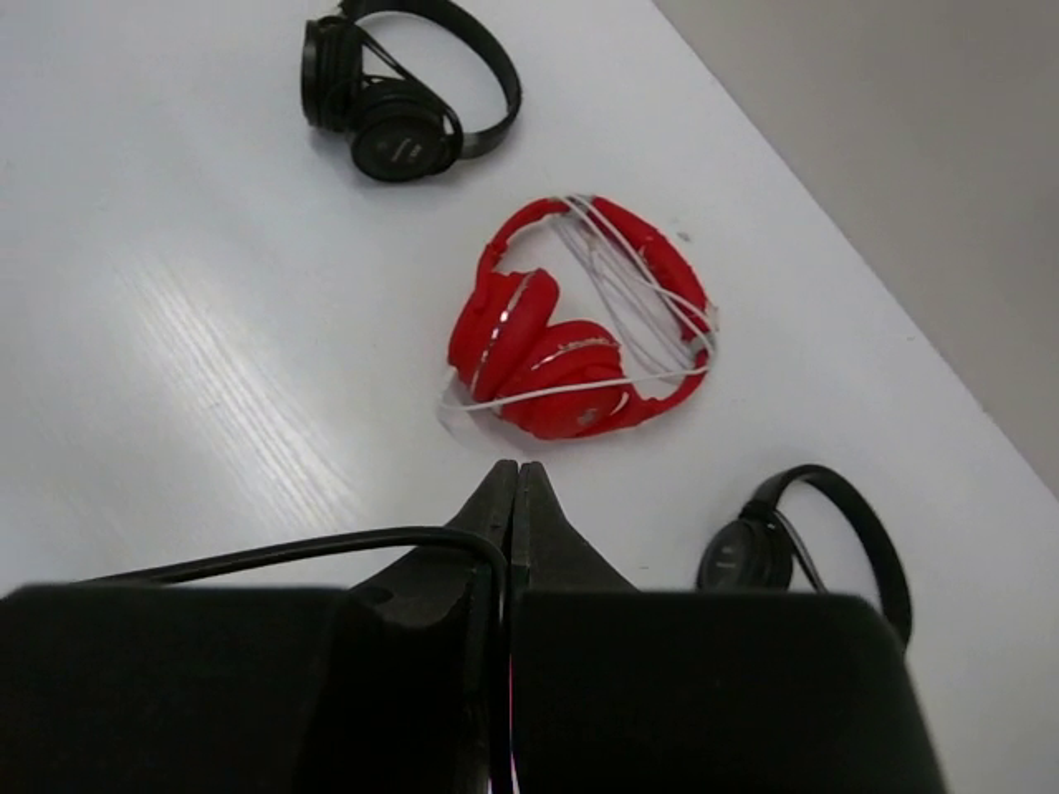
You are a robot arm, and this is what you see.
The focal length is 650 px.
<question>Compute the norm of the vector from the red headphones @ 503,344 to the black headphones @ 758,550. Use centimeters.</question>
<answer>20.6 cm</answer>
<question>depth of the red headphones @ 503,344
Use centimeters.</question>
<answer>38.4 cm</answer>
